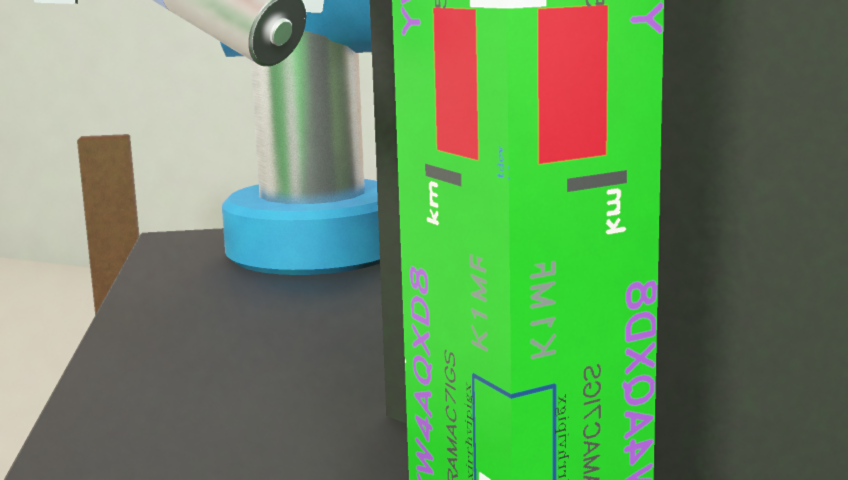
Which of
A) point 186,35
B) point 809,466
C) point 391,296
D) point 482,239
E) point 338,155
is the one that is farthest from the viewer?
point 186,35

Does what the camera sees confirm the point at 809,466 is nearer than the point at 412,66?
No

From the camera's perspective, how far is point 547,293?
230mm

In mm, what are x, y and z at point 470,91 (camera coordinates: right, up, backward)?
(9, 30, -228)

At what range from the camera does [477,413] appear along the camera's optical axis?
244 millimetres

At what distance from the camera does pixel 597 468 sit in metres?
0.247

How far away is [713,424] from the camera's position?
31.2cm

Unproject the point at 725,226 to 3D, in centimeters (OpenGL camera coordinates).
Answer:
(8.0, 0.4, -29.7)

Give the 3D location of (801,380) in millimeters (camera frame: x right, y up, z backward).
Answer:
(97, -36, -290)

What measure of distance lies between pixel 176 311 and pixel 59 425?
13.7 centimetres

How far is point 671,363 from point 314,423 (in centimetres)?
14.5

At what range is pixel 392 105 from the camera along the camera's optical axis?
1.242 feet

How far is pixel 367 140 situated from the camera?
3.397m

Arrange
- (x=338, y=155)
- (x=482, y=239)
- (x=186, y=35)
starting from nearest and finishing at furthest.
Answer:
(x=482, y=239) → (x=338, y=155) → (x=186, y=35)

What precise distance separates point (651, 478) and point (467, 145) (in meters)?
0.088

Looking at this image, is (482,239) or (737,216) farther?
(737,216)

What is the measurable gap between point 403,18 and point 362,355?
0.819ft

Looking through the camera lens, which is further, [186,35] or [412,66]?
[186,35]

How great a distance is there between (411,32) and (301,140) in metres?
0.363

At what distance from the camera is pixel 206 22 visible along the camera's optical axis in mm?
261

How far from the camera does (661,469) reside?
12.90 inches

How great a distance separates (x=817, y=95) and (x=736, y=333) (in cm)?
6.7

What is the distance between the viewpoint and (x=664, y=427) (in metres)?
0.324
